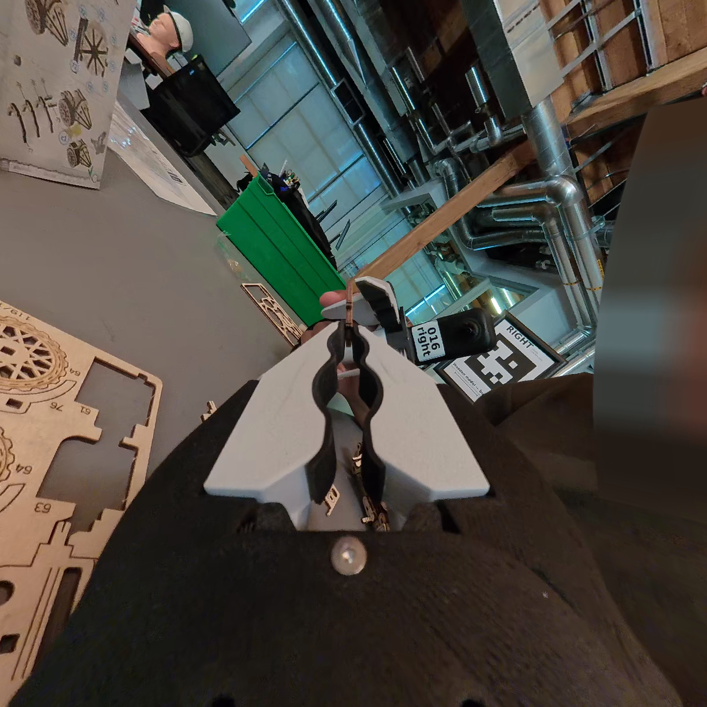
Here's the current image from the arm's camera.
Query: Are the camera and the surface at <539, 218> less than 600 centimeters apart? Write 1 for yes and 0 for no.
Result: 1
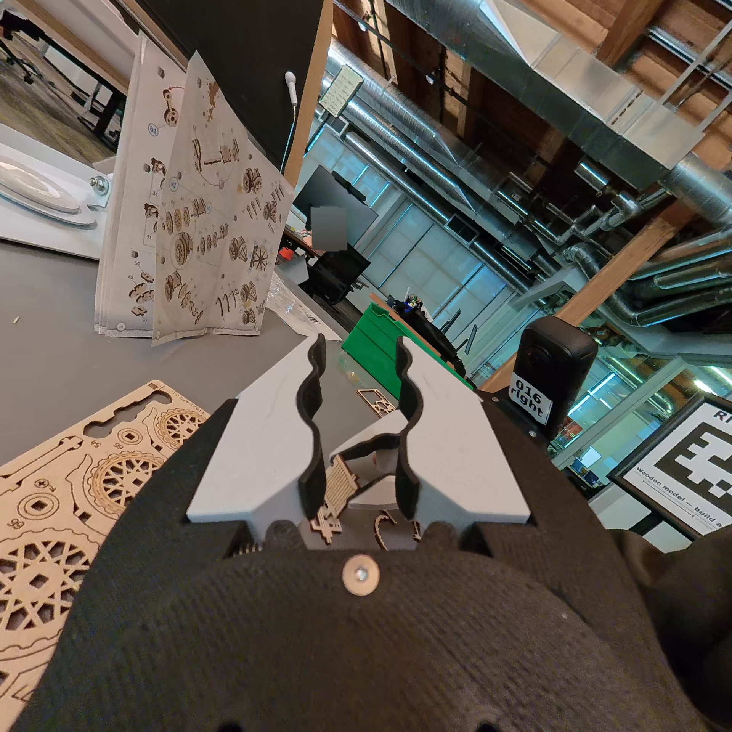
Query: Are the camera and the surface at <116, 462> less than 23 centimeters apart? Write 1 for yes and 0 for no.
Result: 1
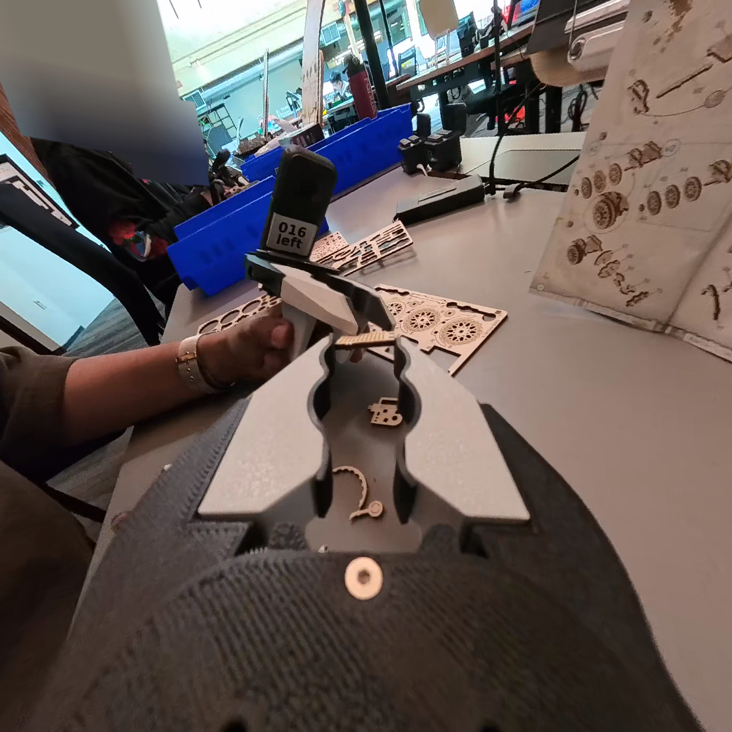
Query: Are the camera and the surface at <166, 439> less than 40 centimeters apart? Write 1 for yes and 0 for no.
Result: 1
